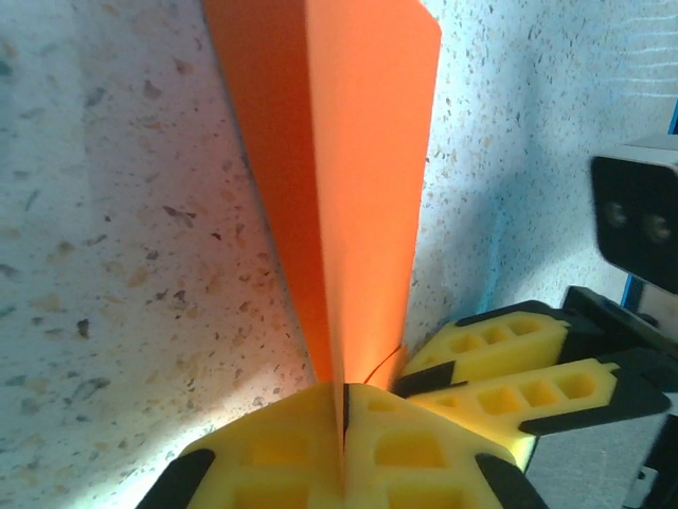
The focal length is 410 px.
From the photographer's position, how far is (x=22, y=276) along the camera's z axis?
64 millimetres

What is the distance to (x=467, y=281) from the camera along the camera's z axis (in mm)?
177

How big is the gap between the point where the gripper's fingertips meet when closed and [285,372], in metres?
0.024

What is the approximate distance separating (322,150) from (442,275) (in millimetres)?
84

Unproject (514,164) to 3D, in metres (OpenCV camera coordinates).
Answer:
(0.078, -0.040, 0.183)

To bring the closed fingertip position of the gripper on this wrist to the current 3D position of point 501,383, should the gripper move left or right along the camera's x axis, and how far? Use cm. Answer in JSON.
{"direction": "right", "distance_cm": 4.9}

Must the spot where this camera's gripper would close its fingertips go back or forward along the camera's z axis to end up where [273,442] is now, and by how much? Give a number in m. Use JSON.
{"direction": "back", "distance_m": 0.023}

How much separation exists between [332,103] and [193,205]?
3.9 cm

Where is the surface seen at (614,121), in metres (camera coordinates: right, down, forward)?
(0.192, -0.092, 0.284)

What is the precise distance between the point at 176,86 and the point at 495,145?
0.131m

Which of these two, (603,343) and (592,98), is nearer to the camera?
(603,343)

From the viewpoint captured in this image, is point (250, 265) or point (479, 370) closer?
point (250, 265)

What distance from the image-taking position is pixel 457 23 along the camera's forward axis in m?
0.128

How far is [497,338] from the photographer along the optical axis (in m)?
0.155

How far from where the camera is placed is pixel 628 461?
0.364ft

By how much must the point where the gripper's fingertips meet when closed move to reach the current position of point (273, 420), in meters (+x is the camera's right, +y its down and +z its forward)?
(-0.013, -0.005, -0.021)

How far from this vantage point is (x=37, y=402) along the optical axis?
7.0 centimetres

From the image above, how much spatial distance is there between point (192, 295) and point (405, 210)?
0.228 feet

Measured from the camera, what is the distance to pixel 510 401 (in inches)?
4.81

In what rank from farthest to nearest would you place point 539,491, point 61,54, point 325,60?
point 539,491, point 325,60, point 61,54

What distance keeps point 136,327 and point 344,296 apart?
0.053 m

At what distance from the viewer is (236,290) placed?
0.306 feet

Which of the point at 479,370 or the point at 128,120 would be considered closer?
the point at 128,120

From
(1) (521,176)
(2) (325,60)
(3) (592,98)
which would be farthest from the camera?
(3) (592,98)

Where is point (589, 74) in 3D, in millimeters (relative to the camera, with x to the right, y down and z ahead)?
(138, -99, 225)

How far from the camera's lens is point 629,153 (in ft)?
0.433

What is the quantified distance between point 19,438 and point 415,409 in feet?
0.225
